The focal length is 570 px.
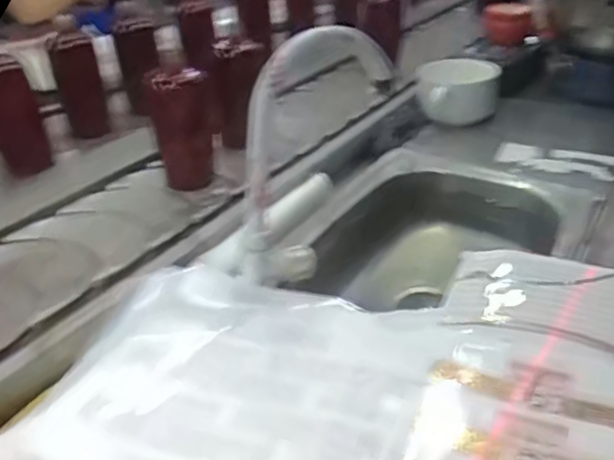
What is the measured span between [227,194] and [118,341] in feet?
0.908

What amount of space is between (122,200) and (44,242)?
0.109 meters

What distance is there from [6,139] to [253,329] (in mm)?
508

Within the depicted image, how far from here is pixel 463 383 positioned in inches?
20.19

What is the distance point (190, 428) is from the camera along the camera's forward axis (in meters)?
0.509

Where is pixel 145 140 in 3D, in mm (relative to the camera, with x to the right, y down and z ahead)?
(-228, -128, 838)

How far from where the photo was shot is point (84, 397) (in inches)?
21.38

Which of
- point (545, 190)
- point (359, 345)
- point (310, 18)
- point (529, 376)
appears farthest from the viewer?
point (310, 18)

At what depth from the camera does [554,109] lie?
112.5cm

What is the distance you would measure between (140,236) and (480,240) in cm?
48.4

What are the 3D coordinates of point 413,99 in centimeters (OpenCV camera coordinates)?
(20.5, -25.2, 108.3)

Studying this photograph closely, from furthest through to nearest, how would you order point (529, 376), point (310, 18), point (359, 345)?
1. point (310, 18)
2. point (359, 345)
3. point (529, 376)

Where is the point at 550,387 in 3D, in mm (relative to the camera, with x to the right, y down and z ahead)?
(222, 144, 506)

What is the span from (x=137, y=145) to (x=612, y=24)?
0.904 meters

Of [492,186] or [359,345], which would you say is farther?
[492,186]

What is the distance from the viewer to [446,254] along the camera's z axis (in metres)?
0.866

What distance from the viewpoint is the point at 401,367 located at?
544mm

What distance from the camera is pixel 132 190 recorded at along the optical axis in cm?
83.6

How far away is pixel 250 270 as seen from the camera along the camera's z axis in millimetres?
627

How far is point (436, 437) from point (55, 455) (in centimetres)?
31.1

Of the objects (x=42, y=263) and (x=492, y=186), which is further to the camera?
(x=492, y=186)

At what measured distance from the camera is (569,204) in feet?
2.747

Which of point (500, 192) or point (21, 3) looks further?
point (21, 3)
